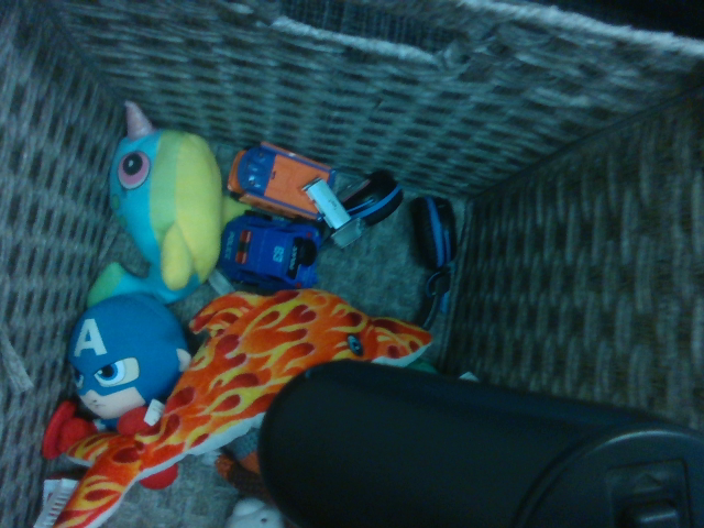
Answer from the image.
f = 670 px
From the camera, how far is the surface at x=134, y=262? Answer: 416 mm.
